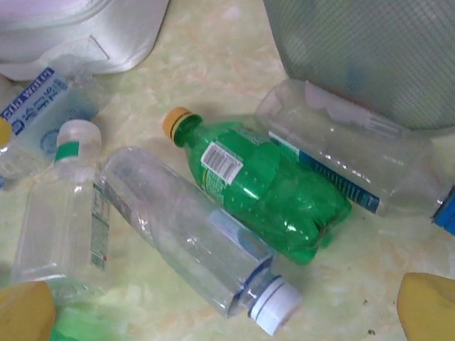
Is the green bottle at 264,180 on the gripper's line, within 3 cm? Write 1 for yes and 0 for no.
0
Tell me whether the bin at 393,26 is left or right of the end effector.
right
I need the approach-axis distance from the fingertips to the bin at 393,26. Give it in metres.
0.119 m
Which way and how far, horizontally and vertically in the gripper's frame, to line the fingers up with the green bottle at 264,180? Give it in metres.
right 0.029 m, down 0.036 m
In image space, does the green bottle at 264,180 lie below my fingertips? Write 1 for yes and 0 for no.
0
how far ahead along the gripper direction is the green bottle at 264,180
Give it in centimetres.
13.2 cm
